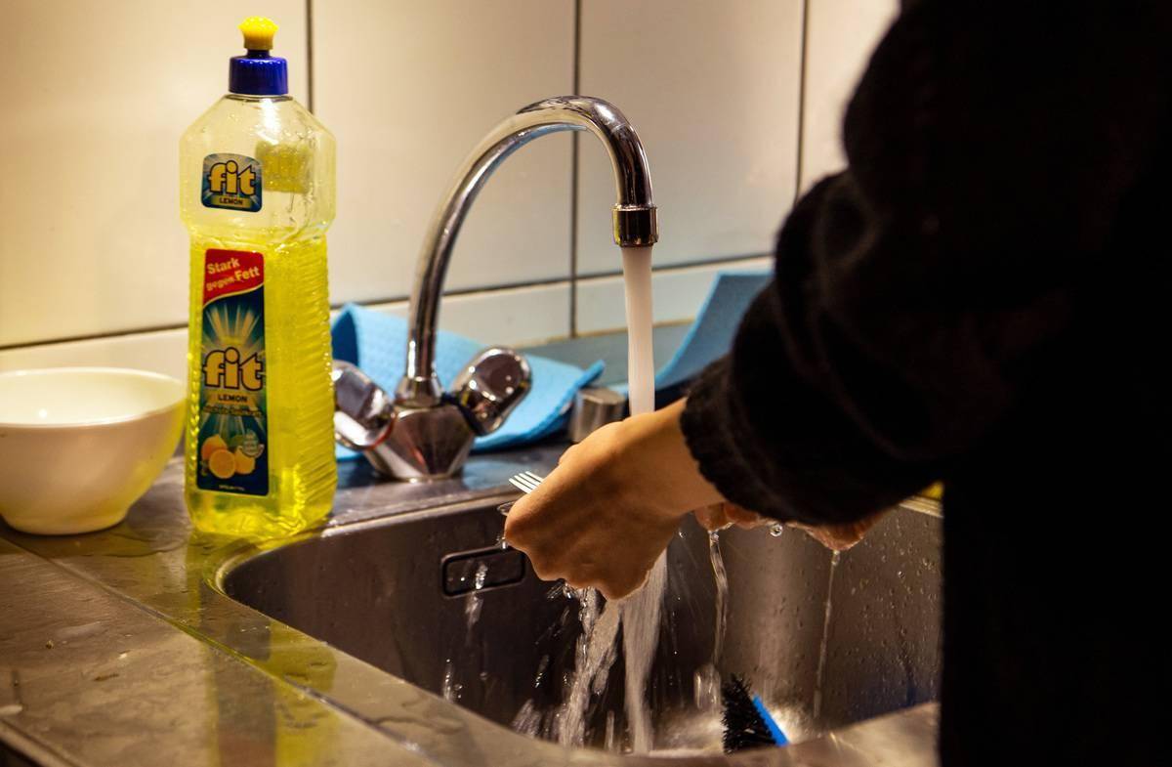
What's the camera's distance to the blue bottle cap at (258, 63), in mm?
approx. 1175 millimeters

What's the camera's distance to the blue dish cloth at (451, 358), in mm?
approx. 1386 millimeters

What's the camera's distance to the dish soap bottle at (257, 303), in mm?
approx. 1182 millimeters

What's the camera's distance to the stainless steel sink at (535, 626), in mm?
approx. 1284 millimeters

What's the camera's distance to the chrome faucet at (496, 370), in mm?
approx. 1316 millimeters

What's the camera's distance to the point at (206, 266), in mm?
approx. 1183 millimeters

